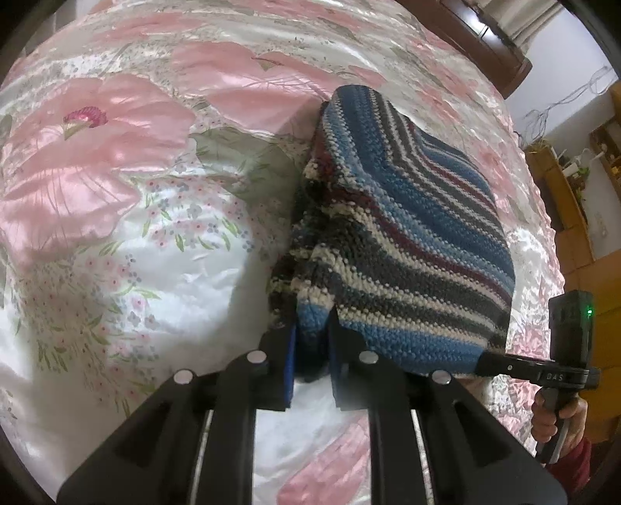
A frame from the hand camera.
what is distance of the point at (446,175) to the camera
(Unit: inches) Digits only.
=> 7.5
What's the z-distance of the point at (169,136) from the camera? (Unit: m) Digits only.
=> 0.134
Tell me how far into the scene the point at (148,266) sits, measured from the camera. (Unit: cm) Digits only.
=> 10.6
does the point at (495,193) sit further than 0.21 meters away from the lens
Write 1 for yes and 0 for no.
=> 1
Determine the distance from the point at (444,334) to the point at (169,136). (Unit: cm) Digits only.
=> 24.2
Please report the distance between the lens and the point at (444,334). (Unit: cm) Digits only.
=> 14.1
